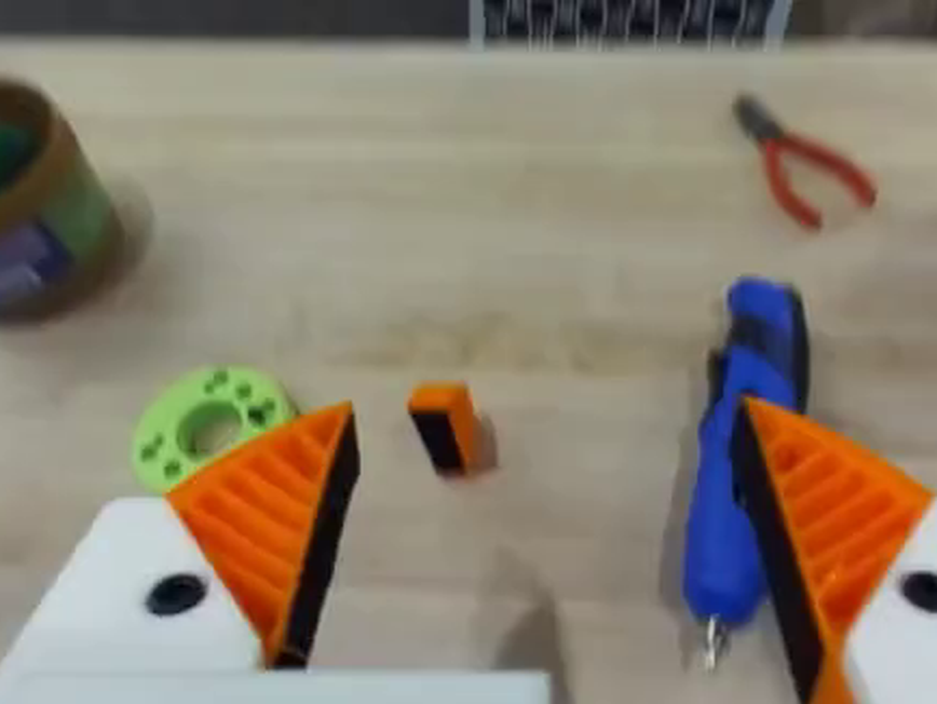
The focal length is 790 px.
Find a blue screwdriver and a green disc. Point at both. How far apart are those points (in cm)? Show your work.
Blue screwdriver: pixel (756, 366), depth ~ 42.4 cm
Green disc: pixel (225, 402), depth ~ 45.5 cm
Gap in the image plane ~ 29.8 cm
Depth gap = 45.5 - 42.4 = 3.1 cm
Straight-line distance = sqrt(gap in the image plane**2 + depth gap**2) = sqrt(29.8**2 + 3.1**2) = 30.0 cm
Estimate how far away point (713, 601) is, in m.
0.363
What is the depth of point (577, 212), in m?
0.537
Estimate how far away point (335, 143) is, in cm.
58.9
